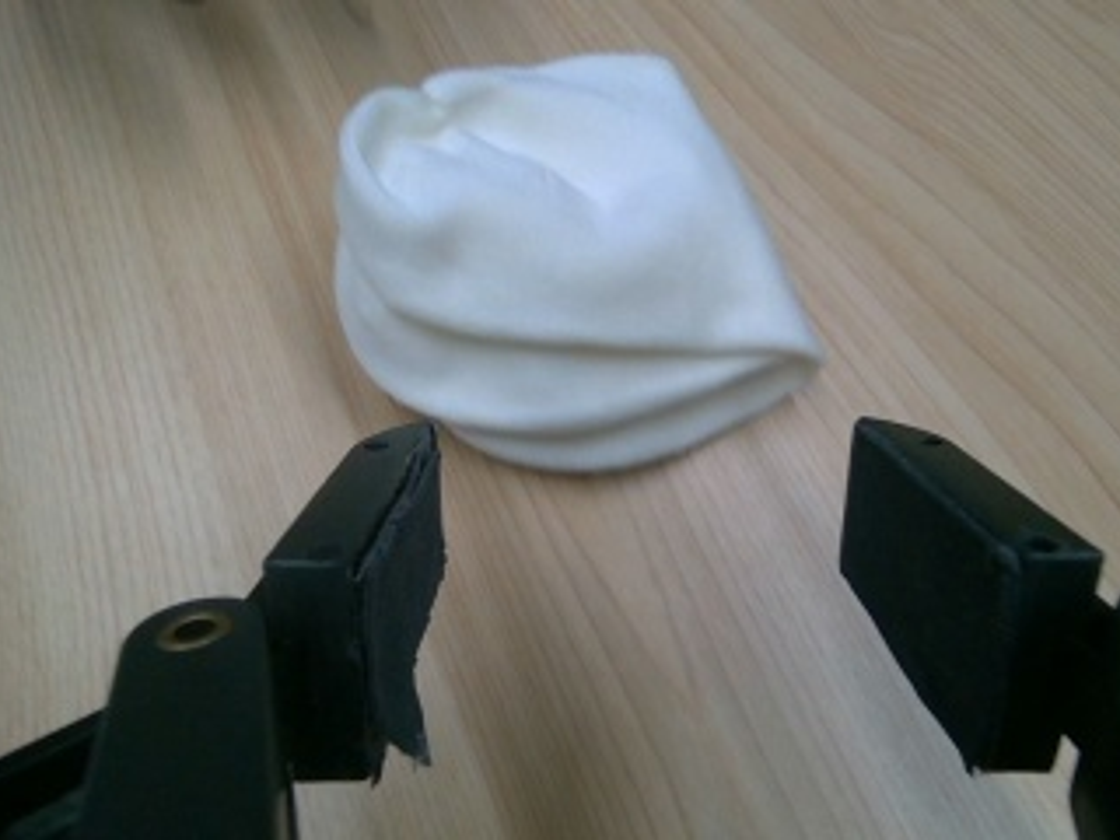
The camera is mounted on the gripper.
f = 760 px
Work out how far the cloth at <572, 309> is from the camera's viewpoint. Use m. approx. 0.146 m
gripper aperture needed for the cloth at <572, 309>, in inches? approx. 3.6 in
